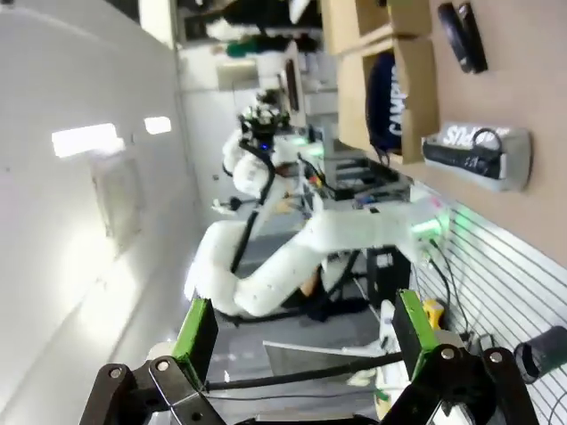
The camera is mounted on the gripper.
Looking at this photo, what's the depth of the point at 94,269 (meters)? roughly 2.32 m
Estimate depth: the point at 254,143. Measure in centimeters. roughly 102 cm
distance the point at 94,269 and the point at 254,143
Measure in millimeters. roughly 2063 mm
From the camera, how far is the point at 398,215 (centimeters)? roughly 89 cm
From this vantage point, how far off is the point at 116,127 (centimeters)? roughly 301 cm
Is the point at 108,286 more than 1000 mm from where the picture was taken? yes
